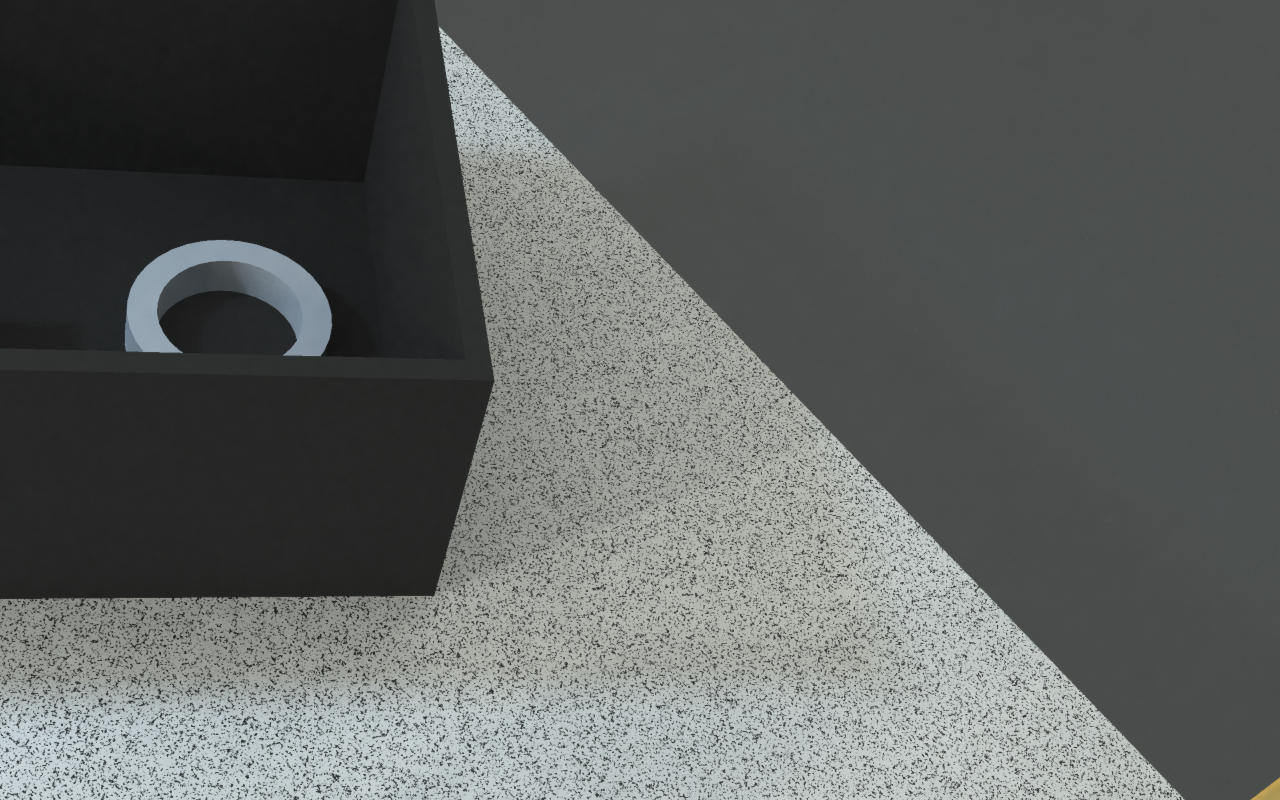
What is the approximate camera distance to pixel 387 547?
103.0 centimetres

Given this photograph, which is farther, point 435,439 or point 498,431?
point 498,431

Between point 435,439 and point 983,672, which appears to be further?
point 983,672

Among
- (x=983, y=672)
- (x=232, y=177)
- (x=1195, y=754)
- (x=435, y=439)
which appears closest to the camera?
(x=435, y=439)

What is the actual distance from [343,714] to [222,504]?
0.119 metres

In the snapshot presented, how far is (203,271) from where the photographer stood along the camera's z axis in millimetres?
1144

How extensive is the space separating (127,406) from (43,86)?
302 mm

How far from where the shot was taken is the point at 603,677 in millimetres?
1062

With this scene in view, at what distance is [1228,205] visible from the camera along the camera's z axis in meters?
2.520

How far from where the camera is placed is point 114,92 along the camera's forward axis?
3.790ft

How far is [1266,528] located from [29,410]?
158.0cm

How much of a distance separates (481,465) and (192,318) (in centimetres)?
17.6

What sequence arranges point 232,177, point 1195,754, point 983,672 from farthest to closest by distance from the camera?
1. point 1195,754
2. point 232,177
3. point 983,672

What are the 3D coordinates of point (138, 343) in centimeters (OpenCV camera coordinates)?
(-25.8, -2.9, 109.4)

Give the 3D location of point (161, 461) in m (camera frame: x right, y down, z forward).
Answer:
(-0.214, 0.027, 0.949)

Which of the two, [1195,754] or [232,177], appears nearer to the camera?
[232,177]

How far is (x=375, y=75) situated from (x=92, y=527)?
32.7 centimetres

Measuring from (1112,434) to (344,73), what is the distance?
1.265 metres

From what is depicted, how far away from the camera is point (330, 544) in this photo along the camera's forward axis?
102.0cm

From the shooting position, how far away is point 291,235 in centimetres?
120.0

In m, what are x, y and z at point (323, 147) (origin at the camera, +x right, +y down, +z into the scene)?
(-0.181, -0.144, 1.213)

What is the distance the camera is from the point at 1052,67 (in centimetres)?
261.3

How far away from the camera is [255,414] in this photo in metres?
0.934
